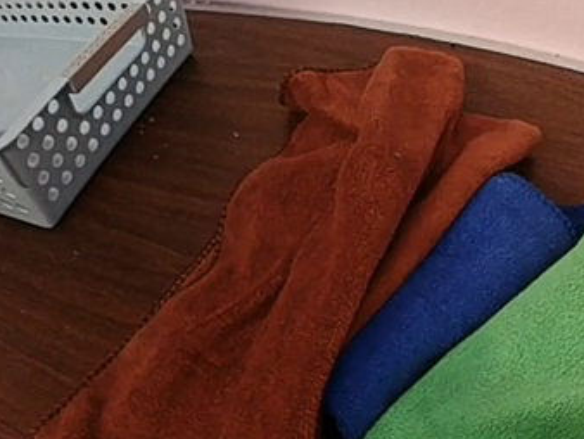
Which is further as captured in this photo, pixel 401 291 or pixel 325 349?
pixel 401 291

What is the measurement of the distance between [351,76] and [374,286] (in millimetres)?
175

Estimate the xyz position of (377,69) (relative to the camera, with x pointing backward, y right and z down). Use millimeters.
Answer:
(-326, 49, -86)

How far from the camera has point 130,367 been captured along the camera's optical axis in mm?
271

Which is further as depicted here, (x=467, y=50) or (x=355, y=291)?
(x=467, y=50)

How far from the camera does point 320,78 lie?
0.355m

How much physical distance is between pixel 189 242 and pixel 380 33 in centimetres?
23.2

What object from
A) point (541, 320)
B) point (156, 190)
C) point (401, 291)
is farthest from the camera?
point (156, 190)

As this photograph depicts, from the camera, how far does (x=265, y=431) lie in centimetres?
20.2

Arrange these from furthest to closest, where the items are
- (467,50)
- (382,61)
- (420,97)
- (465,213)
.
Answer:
(467,50)
(382,61)
(420,97)
(465,213)

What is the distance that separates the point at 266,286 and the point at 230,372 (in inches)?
1.75

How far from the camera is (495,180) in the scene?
0.265 metres

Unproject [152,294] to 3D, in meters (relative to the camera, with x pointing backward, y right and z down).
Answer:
(-0.313, -0.076, 0.041)

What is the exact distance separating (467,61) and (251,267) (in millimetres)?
234

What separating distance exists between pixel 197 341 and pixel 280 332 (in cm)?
6.1

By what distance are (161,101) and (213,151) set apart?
75mm

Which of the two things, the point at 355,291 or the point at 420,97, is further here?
the point at 420,97

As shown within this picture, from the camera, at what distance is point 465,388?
199 mm

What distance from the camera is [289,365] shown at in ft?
0.674

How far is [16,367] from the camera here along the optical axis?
29.4cm

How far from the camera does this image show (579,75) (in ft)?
1.271

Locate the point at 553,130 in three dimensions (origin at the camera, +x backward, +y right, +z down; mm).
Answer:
(-355, 170, -60)

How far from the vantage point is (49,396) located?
281 mm
